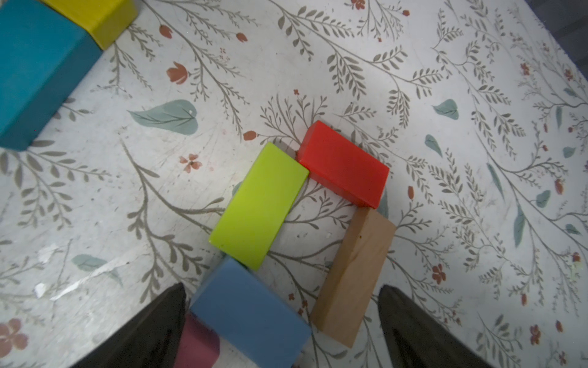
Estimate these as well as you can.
more remote of the red block at (343,168) and the point at (424,270): the point at (424,270)
more remote of the point at (325,68) and the point at (285,244): the point at (325,68)
more remote of the point at (303,75) and the point at (495,314): the point at (495,314)
the point at (89,183) depth estimate: 10.3 centimetres
sensor-to-point at (292,147) distance: 13.8 centimetres
the point at (89,183) / the red block at (343,168) distance: 13.7 centimetres
